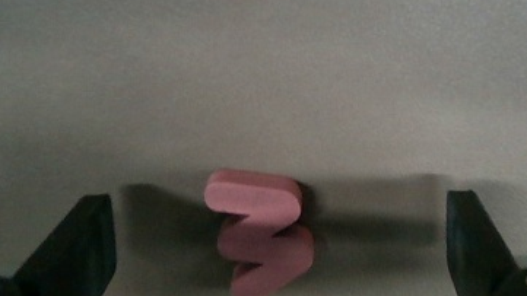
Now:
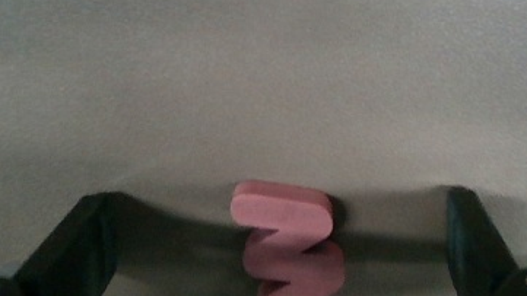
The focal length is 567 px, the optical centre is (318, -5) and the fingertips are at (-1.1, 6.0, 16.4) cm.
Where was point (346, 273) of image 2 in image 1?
[315, 254]
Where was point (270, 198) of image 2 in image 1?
[242, 186]
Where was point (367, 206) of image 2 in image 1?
[334, 192]
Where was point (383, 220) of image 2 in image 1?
[350, 205]
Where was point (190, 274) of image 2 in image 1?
[168, 255]
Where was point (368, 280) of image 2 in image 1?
[336, 260]
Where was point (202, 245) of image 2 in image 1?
[179, 229]
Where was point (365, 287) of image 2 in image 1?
[334, 267]
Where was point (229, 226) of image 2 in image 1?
[205, 212]
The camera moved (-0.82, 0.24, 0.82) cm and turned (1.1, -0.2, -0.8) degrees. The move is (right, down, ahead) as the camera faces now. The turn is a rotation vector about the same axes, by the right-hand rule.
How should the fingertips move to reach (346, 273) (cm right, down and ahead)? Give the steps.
Same point in image 1: (315, 254)
Lens distortion: small
Without the rotation = (315, 254) rotated by (-1.1, 0.2, 0.8) degrees = (313, 267)
Parallax in x = 313 - 346 = -33 px
Pixels from centre = 313 - 318 = -5 px
Depth = (focal length · move right - pixels from centre · move ahead) / parallax = (567 · (-0.82) - (-5) · 0.82) / (-33) = (-464.94 - (-4.1)) / (-33) = -460.84 / (-33) = 14.0 cm
Right of the camera = (x - centre x) · depth / focal length = (346 - 318) · 14.0 / 567 = 0.7 cm
Down from the camera = (y - centre y) · depth / focal length = (273 - (-5)) · 14.0 / 567 = 6.9 cm
Offset = (right, down, depth) - fingertips = (0.7, 6.9, 14.0) - (-1.1, 6.0, 16.4) = (1.8, 0.9, -2.4) cm
Between the fingers? yes
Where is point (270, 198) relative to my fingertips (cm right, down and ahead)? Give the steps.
Same point in image 1: (242, 186)
Lens distortion: small
Without the rotation = (242, 186) rotated by (-1.1, 0.2, 0.8) degrees = (241, 197)
Parallax in x = 241 - 270 = -29 px
Pixels from centre = 241 - 318 = -77 px
Depth = (focal length · move right - pixels from centre · move ahead) / parallax = (567 · (-0.82) - (-77) · 0.82) / (-29) = (-464.94 - (-63.14)) / (-29) = -401.8 / (-29) = 13.9 cm
Right of the camera = (x - centre x) · depth / focal length = (270 - 318) · 13.9 / 567 = -1.2 cm
Down from the camera = (y - centre y) · depth / focal length = (198 - (-5)) · 13.9 / 567 = 5.0 cm
Offset = (right, down, depth) - fingertips = (-1.2, 5.0, 13.9) - (-1.1, 6.0, 16.4) = (-0.1, -1.0, -2.5) cm
Between the fingers? maybe
